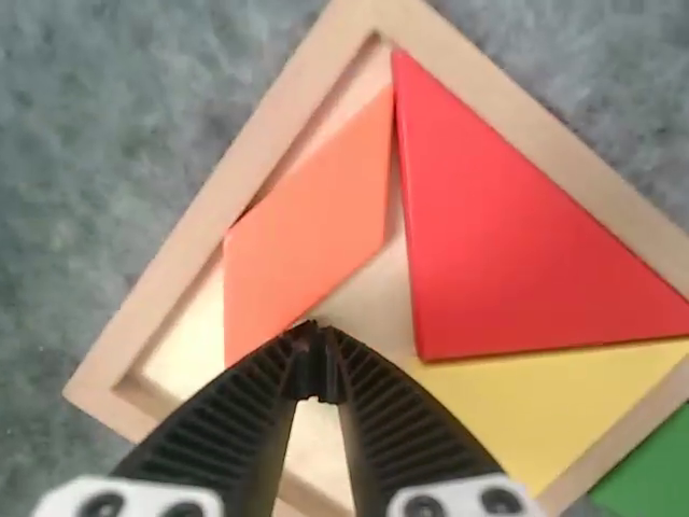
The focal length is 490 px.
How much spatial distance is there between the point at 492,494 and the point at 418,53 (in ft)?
0.269

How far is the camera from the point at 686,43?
106mm

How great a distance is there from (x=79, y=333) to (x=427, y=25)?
110mm

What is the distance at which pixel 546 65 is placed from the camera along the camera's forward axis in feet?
0.352

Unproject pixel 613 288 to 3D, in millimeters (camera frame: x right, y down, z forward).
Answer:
(62, 8, 112)

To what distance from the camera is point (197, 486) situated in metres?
0.078

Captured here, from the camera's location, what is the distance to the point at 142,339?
119 millimetres

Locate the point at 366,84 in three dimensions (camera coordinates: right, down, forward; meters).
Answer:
(0.006, -0.037, 0.107)

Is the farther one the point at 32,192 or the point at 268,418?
the point at 32,192

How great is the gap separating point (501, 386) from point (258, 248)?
6.8 cm

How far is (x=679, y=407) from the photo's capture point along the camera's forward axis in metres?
0.122

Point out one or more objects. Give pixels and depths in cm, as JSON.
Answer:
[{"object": "wooden tray", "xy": [218, 215], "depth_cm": 11.0}, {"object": "red triangle", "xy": [506, 238], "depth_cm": 11.0}]

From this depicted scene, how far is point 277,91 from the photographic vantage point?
102 mm

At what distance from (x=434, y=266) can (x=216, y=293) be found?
5.3cm

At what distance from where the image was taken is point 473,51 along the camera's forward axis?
0.331 feet

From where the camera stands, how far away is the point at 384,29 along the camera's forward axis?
0.099 metres

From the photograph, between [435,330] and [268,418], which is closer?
[268,418]
